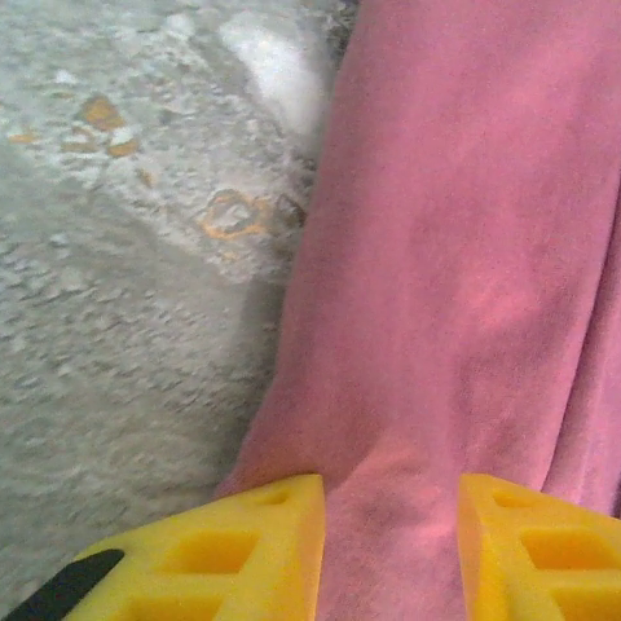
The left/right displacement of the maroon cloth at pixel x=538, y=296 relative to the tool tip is 1.4 inches right.
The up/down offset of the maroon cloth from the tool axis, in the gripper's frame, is 0.9 inches up.
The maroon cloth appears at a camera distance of 4.8 inches.
